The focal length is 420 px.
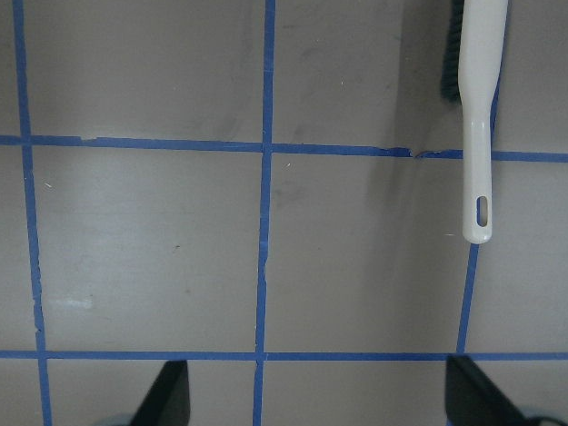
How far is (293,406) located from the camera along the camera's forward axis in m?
0.501

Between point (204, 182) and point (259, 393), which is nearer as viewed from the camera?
point (204, 182)

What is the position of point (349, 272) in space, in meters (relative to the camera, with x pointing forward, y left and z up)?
(0.472, -0.073, -0.067)

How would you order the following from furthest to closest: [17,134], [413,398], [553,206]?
[413,398] → [553,206] → [17,134]

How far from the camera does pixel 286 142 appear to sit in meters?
0.441

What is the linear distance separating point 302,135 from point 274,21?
115mm

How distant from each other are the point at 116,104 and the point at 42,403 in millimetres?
353

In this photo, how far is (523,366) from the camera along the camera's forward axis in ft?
1.669

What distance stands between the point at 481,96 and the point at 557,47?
13.3 centimetres

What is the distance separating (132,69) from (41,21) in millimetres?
95

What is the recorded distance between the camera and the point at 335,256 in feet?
1.534

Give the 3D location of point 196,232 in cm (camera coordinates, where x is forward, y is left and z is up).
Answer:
(45.4, 9.4, -2.2)

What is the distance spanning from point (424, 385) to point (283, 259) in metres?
0.235

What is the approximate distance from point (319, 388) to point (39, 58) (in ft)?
1.523

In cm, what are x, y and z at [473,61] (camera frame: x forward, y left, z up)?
(38.3, -17.1, 13.8)

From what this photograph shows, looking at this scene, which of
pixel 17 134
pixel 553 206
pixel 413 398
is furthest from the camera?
pixel 413 398

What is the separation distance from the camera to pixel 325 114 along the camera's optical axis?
43.7cm

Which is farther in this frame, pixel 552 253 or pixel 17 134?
pixel 552 253

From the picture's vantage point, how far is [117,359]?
0.477 metres

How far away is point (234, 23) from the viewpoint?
41.6 cm

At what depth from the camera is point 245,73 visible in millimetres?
425

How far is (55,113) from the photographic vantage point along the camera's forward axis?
42.2 cm

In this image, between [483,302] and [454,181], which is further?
[483,302]
